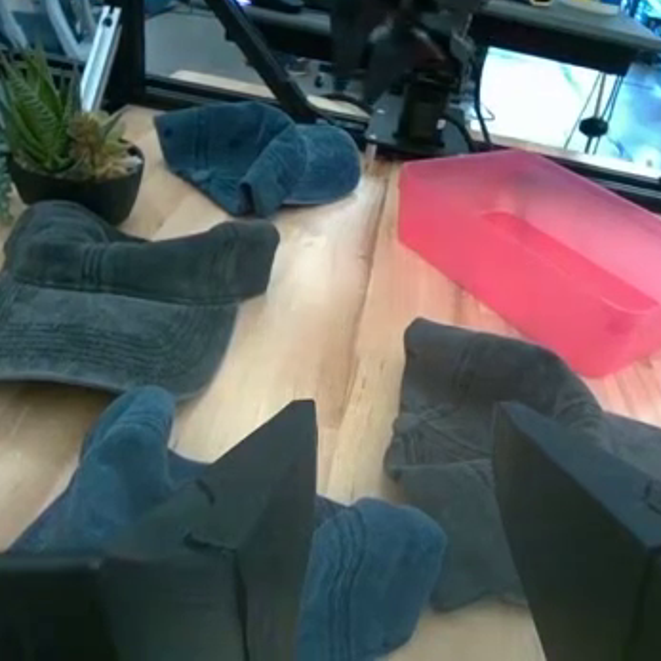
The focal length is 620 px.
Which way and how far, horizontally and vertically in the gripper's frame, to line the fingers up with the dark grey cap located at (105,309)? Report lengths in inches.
6.2 in left; 2.6 in down
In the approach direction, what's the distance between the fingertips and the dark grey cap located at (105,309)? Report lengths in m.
0.249 m
